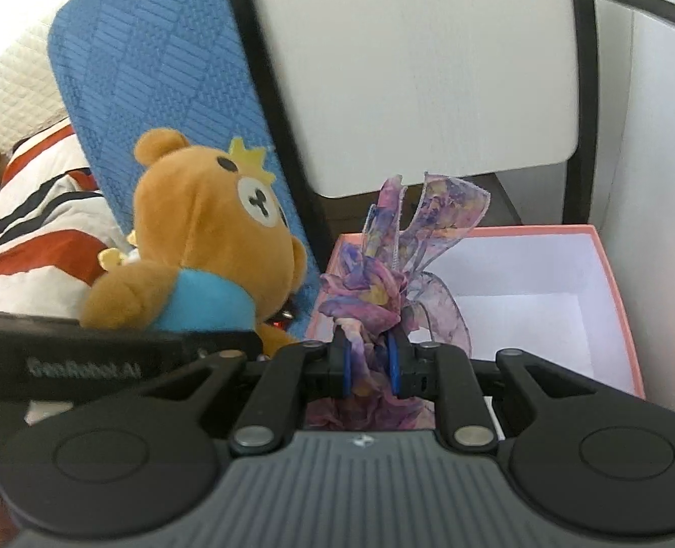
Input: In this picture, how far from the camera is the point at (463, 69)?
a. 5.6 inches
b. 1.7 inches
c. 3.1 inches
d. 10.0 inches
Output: d
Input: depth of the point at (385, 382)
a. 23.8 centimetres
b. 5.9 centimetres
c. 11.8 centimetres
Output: c
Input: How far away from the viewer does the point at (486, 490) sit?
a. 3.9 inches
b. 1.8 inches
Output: b
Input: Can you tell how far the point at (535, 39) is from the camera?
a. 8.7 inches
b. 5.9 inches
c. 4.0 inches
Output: a
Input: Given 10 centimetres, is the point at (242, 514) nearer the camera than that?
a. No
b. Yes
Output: b
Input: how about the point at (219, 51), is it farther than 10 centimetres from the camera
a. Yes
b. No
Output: a
